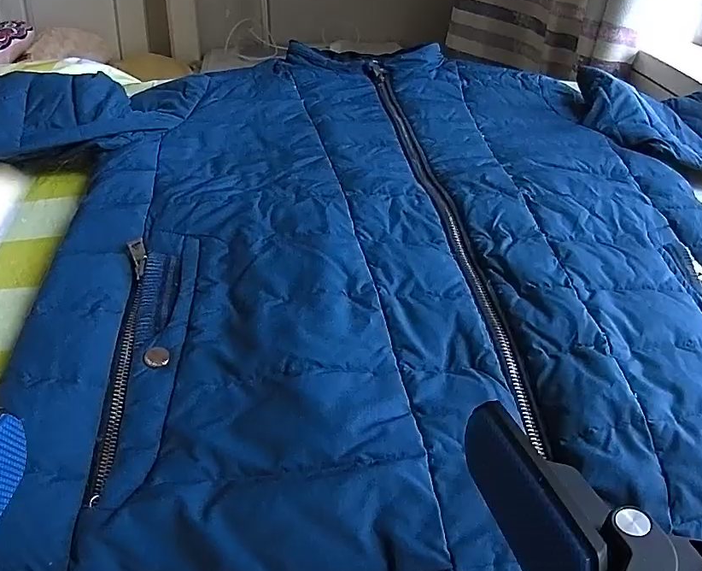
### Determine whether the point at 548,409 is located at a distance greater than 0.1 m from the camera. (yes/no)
Yes

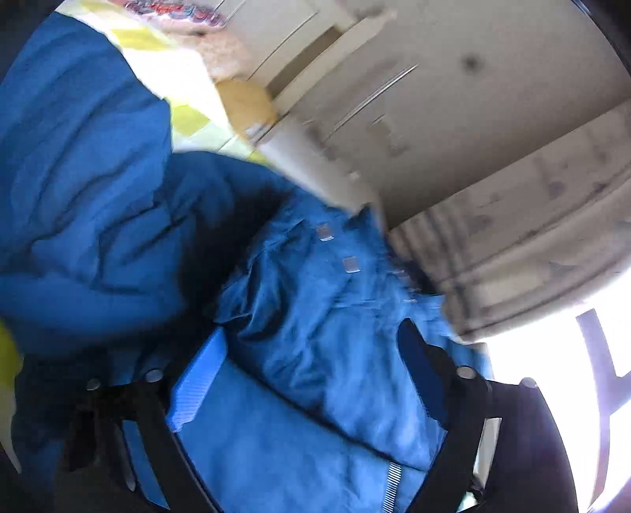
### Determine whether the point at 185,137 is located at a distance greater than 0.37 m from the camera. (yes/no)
No

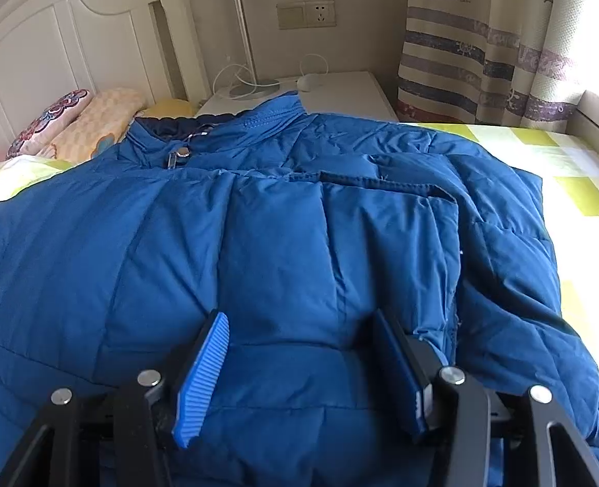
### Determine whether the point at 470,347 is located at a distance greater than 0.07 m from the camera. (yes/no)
Yes

